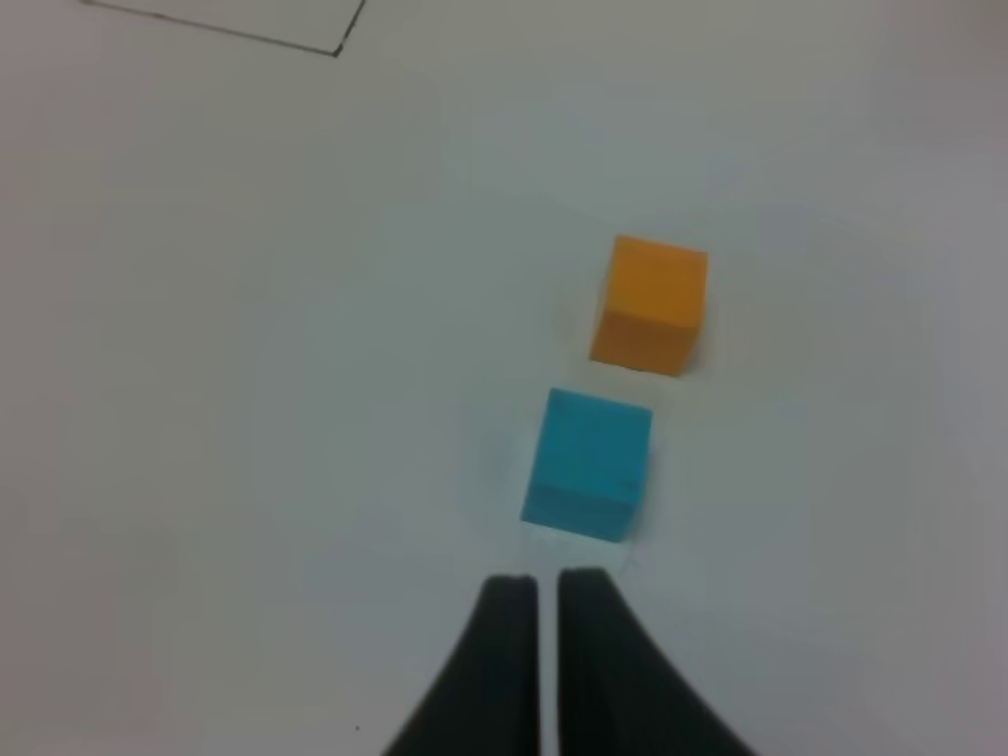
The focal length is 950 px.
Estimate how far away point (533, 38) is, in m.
0.535
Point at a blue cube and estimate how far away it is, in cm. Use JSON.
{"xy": [586, 457], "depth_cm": 34.8}
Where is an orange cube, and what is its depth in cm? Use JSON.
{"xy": [649, 304], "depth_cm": 38.5}
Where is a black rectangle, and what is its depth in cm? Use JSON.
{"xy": [339, 48], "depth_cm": 51.3}
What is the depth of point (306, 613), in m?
0.340
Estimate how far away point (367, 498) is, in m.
0.368
